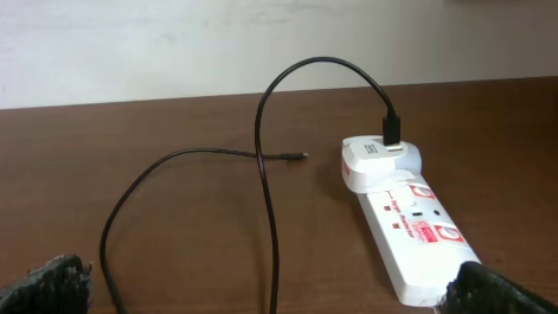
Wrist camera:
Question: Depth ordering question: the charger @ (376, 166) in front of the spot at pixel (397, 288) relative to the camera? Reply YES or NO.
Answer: NO

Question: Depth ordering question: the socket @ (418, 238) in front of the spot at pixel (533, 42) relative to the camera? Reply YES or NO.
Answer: YES

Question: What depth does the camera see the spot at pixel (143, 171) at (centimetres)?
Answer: I'd say 43.9 centimetres.

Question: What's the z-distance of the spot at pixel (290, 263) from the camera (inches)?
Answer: Estimated at 12.7 inches.

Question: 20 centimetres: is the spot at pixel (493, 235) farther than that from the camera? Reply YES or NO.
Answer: YES

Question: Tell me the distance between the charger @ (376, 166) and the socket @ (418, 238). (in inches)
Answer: Around 2.9 inches, point to point.

